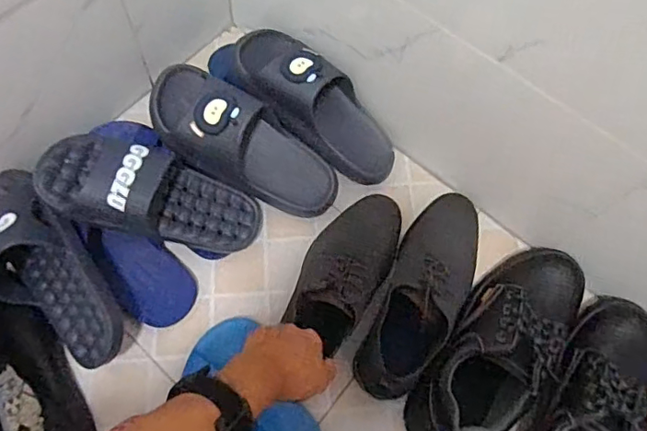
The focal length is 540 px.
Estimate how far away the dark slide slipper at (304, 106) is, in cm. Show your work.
Edge pixels: (242, 36), (392, 169)
True size across the line of sight ≈ 27.7 cm
Size in the image = √((392 − 242)² + (169 − 36)²) = 200 px
Distance from the camera = focal length × true size ÷ size in the image = 540 × 27.7 ÷ 200 = 74.8 cm
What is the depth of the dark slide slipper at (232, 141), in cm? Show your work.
Edge pixels: (150, 94), (338, 191)
True size across the line of sight ≈ 28.5 cm
Size in the image = √((338 − 150)² + (191 − 94)²) = 212 px
Distance from the camera = focal length × true size ÷ size in the image = 540 × 28.5 ÷ 212 = 72.6 cm
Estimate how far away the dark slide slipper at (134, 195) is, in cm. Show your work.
Edge pixels: (35, 165), (262, 220)
True size across the line of sight ≈ 29.2 cm
Size in the image = √((262 − 35)² + (220 − 165)²) = 234 px
Distance from the camera = focal length × true size ÷ size in the image = 540 × 29.2 ÷ 234 = 67.4 cm
